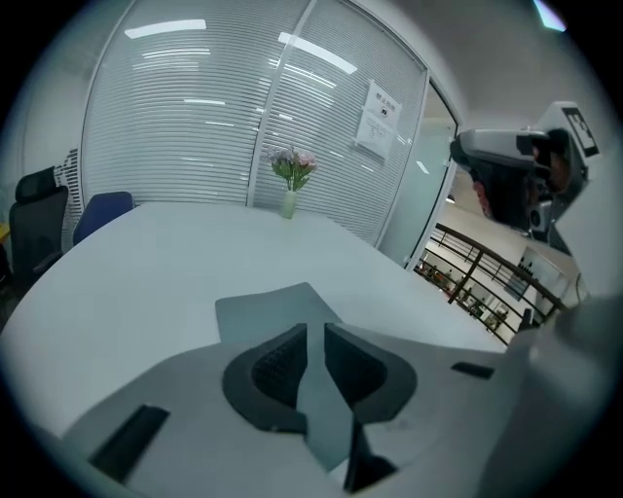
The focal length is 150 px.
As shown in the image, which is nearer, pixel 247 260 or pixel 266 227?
pixel 247 260

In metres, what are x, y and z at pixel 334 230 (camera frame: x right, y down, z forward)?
(0.102, -0.092, 0.663)

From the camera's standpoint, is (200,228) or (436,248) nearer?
(200,228)

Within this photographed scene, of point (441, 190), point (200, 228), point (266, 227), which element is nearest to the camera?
point (200, 228)

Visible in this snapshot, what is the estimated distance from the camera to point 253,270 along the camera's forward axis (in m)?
0.269

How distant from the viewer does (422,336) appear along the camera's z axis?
20.0 cm

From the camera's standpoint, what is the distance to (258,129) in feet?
1.830

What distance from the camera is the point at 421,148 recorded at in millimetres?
979

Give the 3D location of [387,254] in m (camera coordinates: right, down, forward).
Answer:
(0.837, 0.050, 1.509)

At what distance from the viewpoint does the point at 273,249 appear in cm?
36.5

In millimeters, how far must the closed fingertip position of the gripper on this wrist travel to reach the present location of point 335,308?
130

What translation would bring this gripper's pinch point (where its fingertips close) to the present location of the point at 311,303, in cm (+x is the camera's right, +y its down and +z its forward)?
(-1.0, 3.2, 11.2)

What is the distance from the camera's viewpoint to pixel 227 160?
0.582m

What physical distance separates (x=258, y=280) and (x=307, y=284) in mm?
88

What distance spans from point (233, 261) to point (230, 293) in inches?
3.70

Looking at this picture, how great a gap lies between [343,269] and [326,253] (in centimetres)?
8.5

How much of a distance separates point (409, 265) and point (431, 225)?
0.613m

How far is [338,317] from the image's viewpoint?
209 mm

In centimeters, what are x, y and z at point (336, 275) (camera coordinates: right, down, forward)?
(5.4, 5.8, 32.2)

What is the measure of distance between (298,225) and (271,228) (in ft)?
0.438

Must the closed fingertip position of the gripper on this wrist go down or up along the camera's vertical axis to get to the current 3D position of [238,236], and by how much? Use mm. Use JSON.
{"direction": "up", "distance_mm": 90}

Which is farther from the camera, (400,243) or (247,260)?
(400,243)

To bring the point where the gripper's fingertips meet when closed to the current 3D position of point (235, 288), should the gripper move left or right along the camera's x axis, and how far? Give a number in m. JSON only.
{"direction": "left", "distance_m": 0.133}

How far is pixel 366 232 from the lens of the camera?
3.832ft

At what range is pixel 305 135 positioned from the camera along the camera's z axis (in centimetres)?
65.6

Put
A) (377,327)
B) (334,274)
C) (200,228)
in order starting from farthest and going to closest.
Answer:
(200,228), (334,274), (377,327)

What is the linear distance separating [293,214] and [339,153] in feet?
1.543
